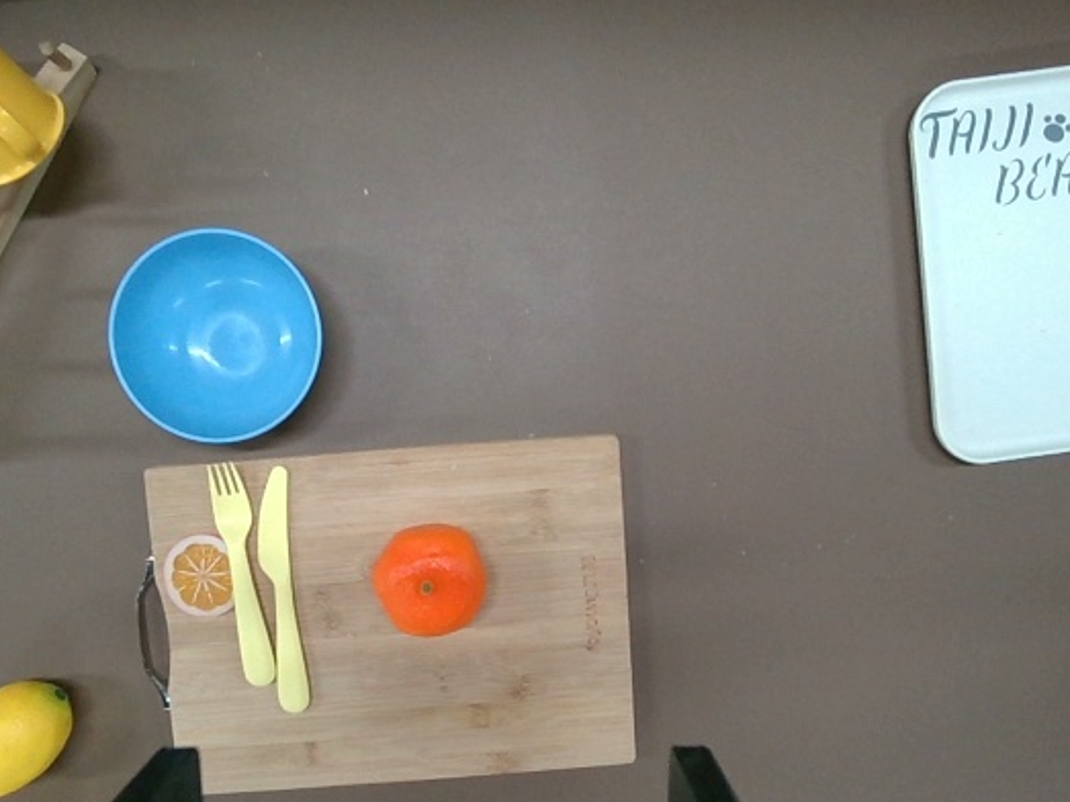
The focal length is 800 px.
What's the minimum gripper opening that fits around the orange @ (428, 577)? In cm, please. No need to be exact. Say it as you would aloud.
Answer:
seven centimetres
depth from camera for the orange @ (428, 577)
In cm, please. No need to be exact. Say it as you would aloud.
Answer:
forty-nine centimetres
